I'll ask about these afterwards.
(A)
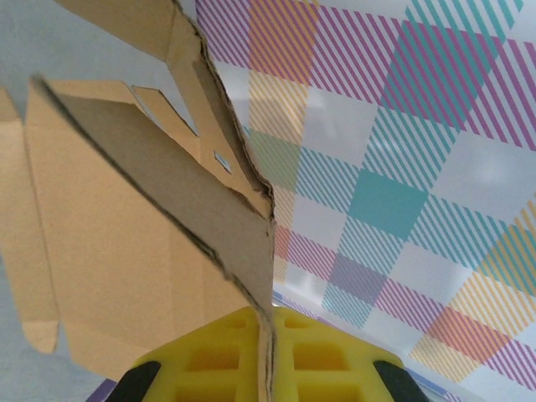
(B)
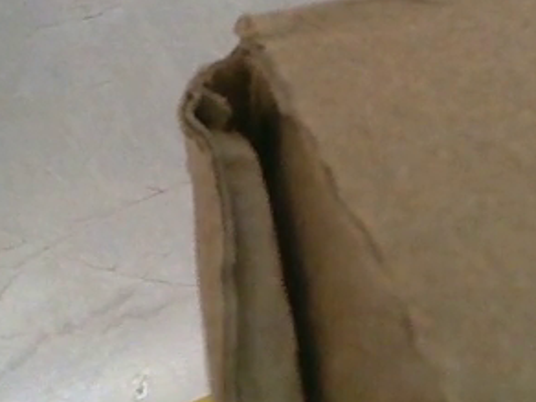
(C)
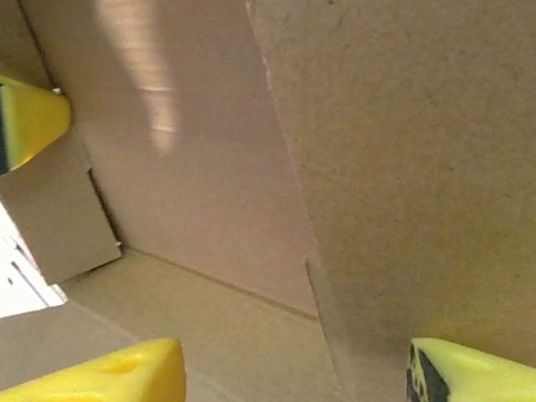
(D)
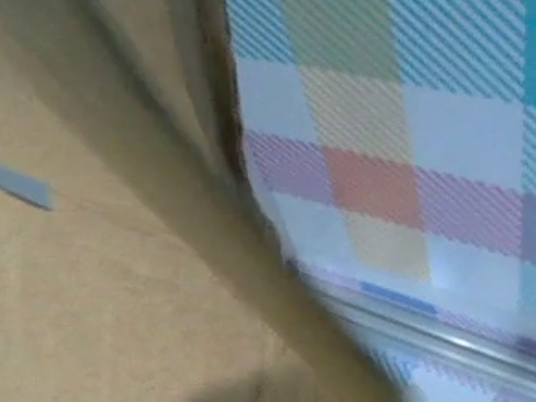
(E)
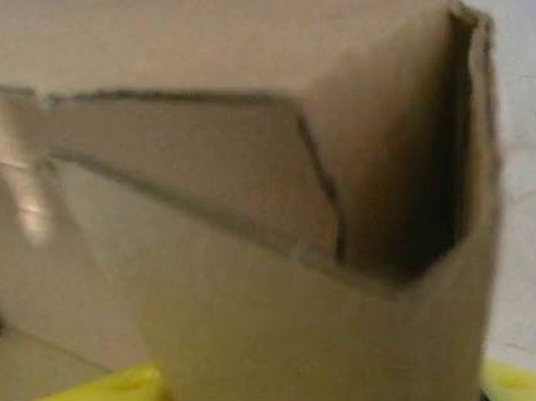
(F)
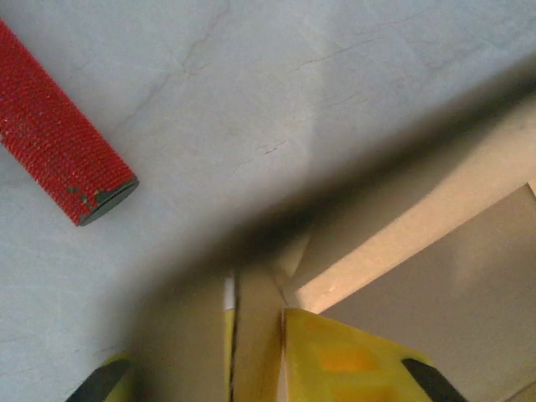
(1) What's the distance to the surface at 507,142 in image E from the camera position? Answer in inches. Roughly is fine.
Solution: Roughly 11in
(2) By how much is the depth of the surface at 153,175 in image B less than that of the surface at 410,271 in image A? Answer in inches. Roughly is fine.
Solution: 7in
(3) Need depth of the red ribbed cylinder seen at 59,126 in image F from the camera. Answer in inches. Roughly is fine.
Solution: Roughly 6in
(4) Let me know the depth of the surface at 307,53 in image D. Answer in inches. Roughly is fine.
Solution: Roughly 22in
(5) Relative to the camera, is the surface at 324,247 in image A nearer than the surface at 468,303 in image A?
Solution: No
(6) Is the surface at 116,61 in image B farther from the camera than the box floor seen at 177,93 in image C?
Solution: Yes
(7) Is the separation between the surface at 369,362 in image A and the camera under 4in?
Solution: Yes
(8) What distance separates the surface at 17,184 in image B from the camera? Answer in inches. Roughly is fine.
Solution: Roughly 11in
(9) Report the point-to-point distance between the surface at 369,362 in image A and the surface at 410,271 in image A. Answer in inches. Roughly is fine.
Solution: Roughly 18in
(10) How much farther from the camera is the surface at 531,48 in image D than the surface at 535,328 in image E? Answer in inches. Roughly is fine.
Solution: 6in
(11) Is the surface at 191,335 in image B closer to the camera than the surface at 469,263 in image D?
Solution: Yes
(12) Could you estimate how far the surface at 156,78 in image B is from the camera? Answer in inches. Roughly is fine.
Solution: Roughly 12in
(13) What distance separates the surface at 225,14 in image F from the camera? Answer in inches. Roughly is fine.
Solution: Roughly 8in
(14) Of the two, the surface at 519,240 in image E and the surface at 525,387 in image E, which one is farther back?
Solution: The surface at 519,240 in image E
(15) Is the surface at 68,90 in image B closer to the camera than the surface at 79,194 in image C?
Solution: No
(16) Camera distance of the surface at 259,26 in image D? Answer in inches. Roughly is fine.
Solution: Roughly 22in
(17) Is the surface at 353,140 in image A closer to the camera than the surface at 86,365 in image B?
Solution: No
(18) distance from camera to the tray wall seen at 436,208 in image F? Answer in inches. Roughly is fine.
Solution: Roughly 9in
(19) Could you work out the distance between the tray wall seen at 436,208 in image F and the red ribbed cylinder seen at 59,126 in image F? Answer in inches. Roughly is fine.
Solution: Roughly 9in
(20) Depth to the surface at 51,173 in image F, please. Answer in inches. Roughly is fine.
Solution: Roughly 6in
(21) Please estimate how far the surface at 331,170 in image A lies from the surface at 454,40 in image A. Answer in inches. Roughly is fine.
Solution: Roughly 8in
